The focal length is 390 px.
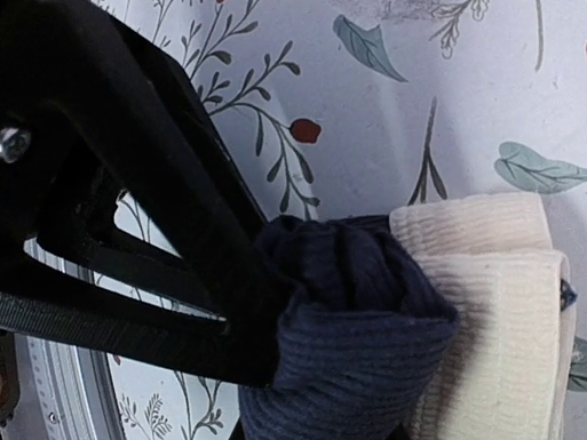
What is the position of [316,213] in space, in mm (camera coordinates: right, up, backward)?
(7, 2, -112)

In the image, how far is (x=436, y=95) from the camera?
9.1cm

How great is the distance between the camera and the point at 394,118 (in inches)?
3.88

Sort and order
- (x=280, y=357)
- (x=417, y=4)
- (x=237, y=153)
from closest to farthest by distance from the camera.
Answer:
(x=280, y=357), (x=417, y=4), (x=237, y=153)

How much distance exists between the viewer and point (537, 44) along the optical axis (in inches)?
2.96

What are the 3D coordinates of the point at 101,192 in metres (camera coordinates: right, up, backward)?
(-0.051, 0.007, -0.095)

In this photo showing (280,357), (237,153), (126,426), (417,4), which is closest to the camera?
(280,357)

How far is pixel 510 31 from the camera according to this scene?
79 mm

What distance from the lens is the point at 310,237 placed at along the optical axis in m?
0.079

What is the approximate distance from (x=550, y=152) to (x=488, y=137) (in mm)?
16

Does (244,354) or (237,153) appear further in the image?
(237,153)

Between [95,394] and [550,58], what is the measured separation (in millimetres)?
285

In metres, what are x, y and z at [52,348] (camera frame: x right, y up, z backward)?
(-0.185, -0.098, -0.248)

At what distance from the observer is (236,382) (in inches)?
2.72

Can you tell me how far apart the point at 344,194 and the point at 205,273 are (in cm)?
5.5

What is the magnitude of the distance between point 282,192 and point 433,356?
73 millimetres

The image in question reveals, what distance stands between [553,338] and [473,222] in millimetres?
33

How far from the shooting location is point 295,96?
0.386ft

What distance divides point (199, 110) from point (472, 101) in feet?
0.222

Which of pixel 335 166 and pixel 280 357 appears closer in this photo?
pixel 280 357

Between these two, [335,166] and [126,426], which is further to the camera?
[126,426]

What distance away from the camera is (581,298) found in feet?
0.228

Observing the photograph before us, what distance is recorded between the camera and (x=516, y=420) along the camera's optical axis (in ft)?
0.206
